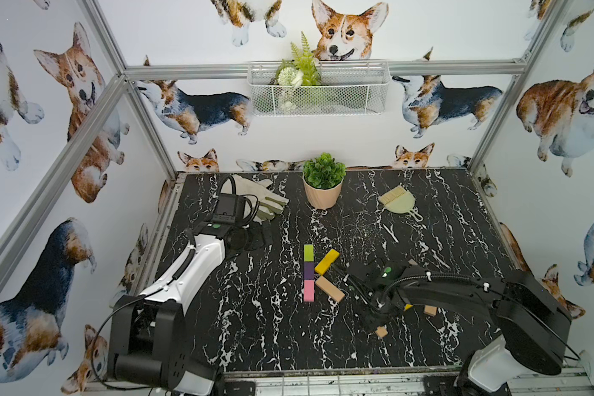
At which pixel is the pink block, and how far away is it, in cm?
(309, 285), 93.3 cm
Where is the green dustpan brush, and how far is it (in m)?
(400, 200), 1.145 m
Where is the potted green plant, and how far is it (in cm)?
(323, 176), 103.6 cm
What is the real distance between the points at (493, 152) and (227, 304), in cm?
106.3
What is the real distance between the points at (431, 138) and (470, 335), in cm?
67.0
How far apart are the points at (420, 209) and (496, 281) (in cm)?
64.7
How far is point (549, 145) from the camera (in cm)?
90.1
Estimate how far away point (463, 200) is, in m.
1.151
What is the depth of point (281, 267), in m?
0.981
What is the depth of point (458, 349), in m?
0.828
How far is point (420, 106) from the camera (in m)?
1.073
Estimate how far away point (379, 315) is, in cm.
73.4
